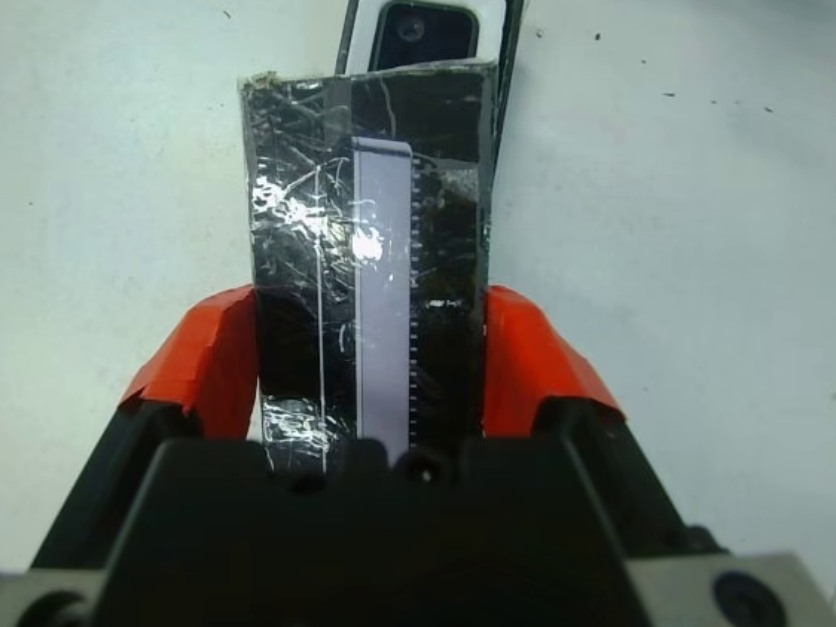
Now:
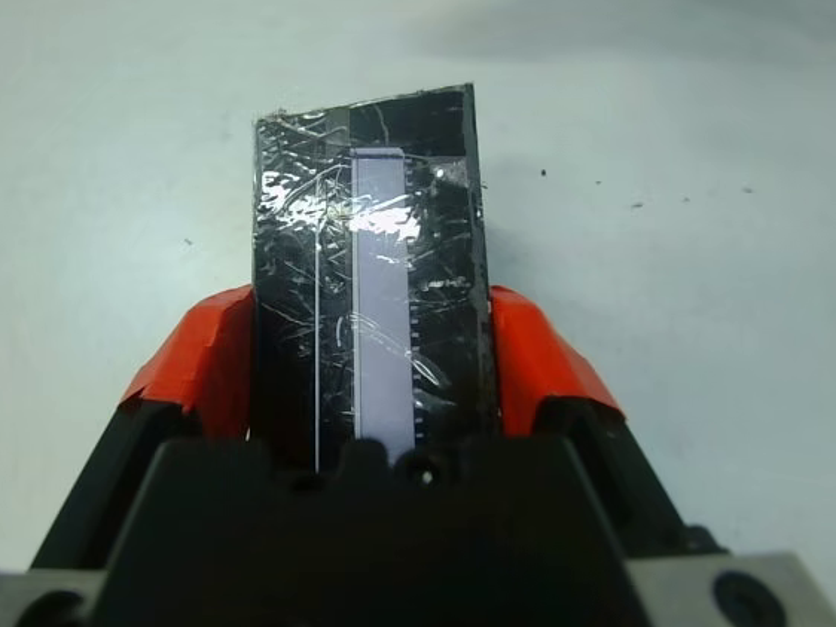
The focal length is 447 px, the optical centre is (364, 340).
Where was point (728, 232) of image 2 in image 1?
[732, 166]
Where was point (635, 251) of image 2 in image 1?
[649, 161]
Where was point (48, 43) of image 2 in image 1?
out of view
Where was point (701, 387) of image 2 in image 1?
[658, 292]
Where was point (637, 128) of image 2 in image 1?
[691, 43]
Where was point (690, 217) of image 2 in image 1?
[706, 143]
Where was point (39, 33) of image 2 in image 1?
out of view
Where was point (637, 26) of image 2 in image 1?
out of view
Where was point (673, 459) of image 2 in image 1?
[614, 344]
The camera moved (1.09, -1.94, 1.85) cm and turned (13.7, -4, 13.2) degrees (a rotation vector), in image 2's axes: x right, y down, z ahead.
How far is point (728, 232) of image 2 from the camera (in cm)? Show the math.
Same point in image 1: (732, 166)
Lens distortion: small
Corrected for the turn = (732, 166) rotated by (-13.7, 4, -13.2) degrees = (716, 195)
Shift in y = 195 − 232 = -37 px
Pixels from centre = 195 − 340 = -145 px
Depth = (focal length × move down − pixels from centre × move ahead) ÷ shift = (447 × (-1.94) − (-145) × 1.85) ÷ (-37) = (-867.18 − (-268.25)) ÷ (-37) = -598.93 ÷ (-37) = 16.2 cm
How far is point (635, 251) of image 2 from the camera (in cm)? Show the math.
Same point in image 1: (649, 161)
Lens distortion: small
Corrected for the turn = (649, 161) rotated by (-13.7, 4, -13.2) degrees = (634, 210)
Shift in y = 210 − 251 = -41 px
Pixels from centre = 210 − 340 = -130 px
Depth = (focal length × move down − pixels from centre × move ahead) ÷ shift = (447 × (-1.94) − (-130) × 1.85) ÷ (-41) = (-867.18 − (-240.5)) ÷ (-41) = -626.68 ÷ (-41) = 15.3 cm
